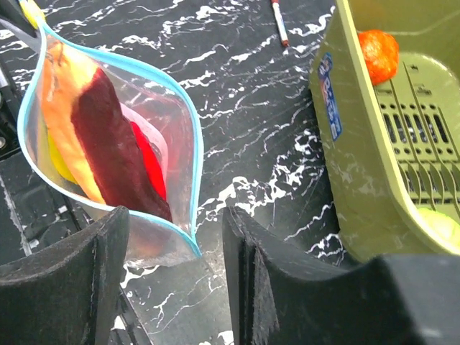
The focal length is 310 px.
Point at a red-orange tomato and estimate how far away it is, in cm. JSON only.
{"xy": [379, 43], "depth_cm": 42.9}
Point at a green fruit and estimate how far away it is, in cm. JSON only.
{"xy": [444, 226], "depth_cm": 32.8}
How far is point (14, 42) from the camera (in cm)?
53.3
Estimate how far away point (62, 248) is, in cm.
9.2
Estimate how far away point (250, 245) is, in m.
0.093
